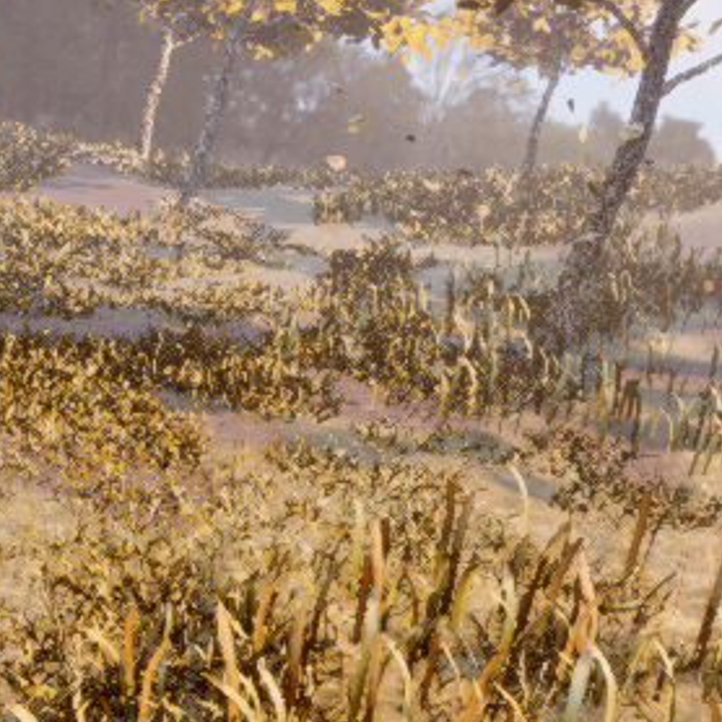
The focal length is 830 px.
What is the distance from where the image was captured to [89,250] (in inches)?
911

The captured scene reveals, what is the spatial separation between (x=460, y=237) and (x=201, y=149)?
12749mm

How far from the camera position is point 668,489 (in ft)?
38.0

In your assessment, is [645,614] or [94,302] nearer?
[645,614]

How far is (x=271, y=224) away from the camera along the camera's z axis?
34.3 meters

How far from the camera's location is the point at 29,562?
773cm

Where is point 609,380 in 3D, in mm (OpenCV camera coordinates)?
(3520, 378, 13474)

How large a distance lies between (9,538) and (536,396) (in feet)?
31.0

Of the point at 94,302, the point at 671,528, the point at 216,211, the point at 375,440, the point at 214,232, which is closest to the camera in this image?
the point at 671,528

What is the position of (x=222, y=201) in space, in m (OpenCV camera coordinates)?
(-6.90, -7.59, 40.65)

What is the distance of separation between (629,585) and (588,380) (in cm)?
811

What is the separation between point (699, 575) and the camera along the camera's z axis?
31.8 feet

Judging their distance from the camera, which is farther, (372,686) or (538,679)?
(538,679)

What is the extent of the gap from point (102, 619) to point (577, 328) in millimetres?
11787

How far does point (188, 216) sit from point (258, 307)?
16.2m

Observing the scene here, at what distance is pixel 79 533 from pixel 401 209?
30621 millimetres

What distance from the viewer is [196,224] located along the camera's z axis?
3250cm

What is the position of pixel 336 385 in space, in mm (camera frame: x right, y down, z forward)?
(-507, 470, 14630)

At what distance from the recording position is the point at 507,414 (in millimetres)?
13879

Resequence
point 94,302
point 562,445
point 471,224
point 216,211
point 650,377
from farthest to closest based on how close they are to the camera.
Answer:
point 216,211 > point 471,224 > point 94,302 > point 650,377 > point 562,445

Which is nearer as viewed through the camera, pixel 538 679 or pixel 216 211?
pixel 538 679

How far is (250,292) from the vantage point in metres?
21.3

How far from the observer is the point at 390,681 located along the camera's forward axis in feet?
22.3
